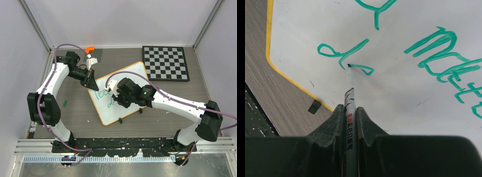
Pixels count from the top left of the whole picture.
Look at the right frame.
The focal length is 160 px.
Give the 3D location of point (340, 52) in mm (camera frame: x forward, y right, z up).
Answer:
(169, -24, 38)

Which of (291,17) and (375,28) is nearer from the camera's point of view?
(375,28)

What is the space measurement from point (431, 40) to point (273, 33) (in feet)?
0.57

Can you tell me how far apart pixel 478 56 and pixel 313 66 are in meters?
0.17

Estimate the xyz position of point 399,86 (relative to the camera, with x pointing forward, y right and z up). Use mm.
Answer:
(171, 37, 2)

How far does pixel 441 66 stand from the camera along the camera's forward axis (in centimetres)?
13.8

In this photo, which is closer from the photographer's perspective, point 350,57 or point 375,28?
point 375,28

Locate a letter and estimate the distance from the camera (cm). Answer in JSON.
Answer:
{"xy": [345, 55], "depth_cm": 16.9}

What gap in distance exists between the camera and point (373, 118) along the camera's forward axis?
0.23 metres

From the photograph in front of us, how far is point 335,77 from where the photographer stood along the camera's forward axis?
202 mm

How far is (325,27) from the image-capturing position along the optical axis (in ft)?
0.50

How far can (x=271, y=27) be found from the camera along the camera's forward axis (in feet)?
0.59

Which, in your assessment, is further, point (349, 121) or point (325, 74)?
point (325, 74)

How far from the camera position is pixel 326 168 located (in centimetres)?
5.6

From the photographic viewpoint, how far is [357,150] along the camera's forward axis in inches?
3.97

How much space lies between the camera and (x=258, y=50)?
0.855 feet

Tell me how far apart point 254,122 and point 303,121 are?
0.09m

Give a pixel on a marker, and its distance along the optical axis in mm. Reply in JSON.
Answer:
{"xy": [350, 107], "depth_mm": 137}
